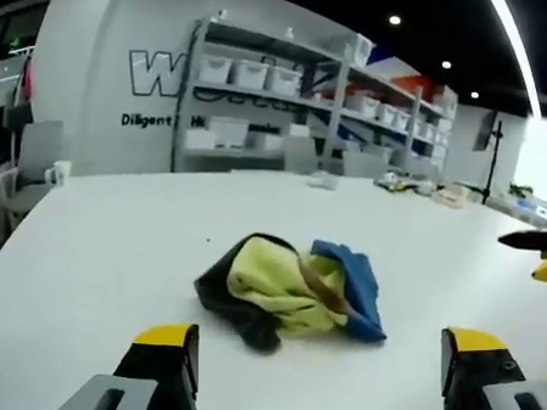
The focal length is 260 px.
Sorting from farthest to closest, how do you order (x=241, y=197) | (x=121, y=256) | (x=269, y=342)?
(x=241, y=197) → (x=121, y=256) → (x=269, y=342)

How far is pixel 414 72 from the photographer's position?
3.852 metres

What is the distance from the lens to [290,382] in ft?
0.703

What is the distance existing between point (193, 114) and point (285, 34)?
47.04 inches

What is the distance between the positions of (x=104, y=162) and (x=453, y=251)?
2.722 metres

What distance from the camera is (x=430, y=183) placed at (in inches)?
51.10

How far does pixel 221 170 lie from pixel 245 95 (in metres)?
0.857

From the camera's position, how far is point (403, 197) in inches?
45.44

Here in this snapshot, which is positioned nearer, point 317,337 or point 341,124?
point 317,337

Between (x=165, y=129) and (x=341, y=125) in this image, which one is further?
(x=341, y=125)

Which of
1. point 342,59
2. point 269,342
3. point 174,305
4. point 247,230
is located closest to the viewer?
point 269,342

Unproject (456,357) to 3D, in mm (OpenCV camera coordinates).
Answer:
(64, 56, 64)

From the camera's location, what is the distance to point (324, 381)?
8.53 inches

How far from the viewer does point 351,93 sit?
129.43 inches

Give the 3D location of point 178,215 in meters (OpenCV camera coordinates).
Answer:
(-0.227, 0.024, 0.587)

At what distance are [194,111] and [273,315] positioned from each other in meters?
2.567

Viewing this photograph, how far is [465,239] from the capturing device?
67.9 centimetres

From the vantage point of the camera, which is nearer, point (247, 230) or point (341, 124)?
point (247, 230)

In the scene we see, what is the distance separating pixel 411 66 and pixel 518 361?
16.512ft

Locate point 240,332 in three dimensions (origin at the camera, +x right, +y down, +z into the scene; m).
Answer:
(-0.040, 0.137, 0.257)

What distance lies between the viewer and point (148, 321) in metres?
0.266

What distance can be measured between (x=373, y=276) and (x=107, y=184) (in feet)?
2.732

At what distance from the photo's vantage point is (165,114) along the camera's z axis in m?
2.325
